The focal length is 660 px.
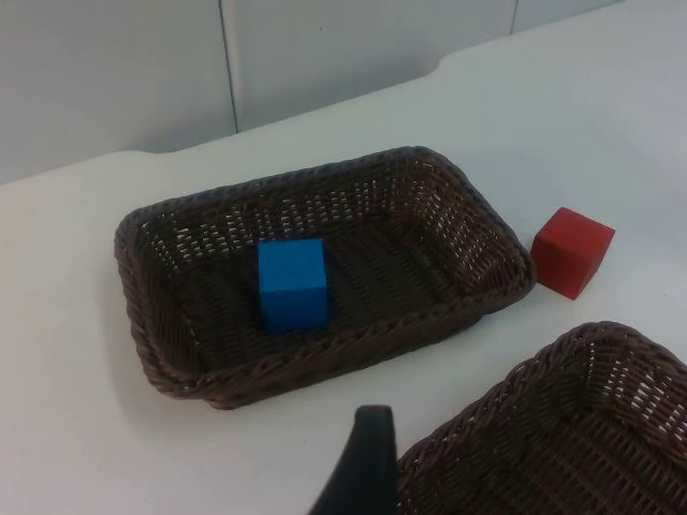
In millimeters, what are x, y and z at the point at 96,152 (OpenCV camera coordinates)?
(-260, -121, 686)

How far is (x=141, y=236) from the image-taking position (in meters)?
0.517

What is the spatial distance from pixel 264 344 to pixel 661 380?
11.12 inches

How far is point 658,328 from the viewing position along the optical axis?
546mm

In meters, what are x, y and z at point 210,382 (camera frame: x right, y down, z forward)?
(-0.087, 0.072, 0.418)

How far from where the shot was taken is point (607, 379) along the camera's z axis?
1.535 ft

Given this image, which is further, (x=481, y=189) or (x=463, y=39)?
(x=463, y=39)

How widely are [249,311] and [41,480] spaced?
0.186 metres

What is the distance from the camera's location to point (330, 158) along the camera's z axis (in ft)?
2.289

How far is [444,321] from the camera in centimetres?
47.1

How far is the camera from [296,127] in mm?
735

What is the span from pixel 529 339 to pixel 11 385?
15.82 inches

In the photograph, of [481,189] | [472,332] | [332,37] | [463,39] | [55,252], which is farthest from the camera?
[463,39]

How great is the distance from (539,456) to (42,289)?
0.419 meters

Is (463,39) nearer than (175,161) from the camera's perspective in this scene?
No

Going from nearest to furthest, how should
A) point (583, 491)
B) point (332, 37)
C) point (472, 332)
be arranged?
point (583, 491) < point (472, 332) < point (332, 37)

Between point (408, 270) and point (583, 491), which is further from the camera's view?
point (408, 270)

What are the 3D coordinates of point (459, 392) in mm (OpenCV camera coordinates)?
(85, 93, 500)

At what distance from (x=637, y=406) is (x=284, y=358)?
0.247 m

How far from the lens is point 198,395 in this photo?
0.418 metres

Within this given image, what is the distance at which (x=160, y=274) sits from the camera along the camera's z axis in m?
0.532

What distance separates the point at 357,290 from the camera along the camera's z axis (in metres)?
0.550

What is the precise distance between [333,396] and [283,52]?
41.2 centimetres
